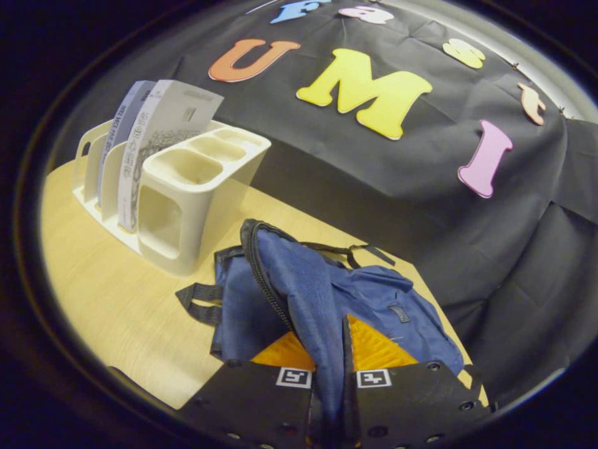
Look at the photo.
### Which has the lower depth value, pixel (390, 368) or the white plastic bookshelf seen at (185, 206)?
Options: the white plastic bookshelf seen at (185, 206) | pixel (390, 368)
pixel (390, 368)

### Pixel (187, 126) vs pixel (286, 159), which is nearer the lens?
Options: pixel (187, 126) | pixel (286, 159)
pixel (187, 126)

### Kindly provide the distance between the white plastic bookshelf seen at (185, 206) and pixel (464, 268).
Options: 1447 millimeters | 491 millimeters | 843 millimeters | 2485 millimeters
843 millimeters

